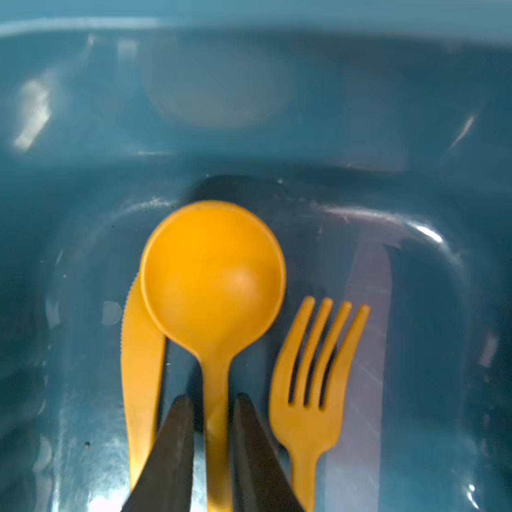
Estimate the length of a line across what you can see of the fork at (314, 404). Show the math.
Actual span ≈ 2.3 cm
Endpoints: (270, 394), (343, 412)
Span in the image = √((343 - 270)² + (412 - 394)²) = 75 px
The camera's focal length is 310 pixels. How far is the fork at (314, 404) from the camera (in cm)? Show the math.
Distance from the camera = focal length × actual span / span in the image = 310 × 2.3 / 75 = 9.5 cm
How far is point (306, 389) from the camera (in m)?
0.097
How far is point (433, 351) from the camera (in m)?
0.093
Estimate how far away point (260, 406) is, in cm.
9.7
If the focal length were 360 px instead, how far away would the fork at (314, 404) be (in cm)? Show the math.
Distance from the camera = focal length × actual span / span in the image = 360 × 2.3 / 75 = 11.0 cm
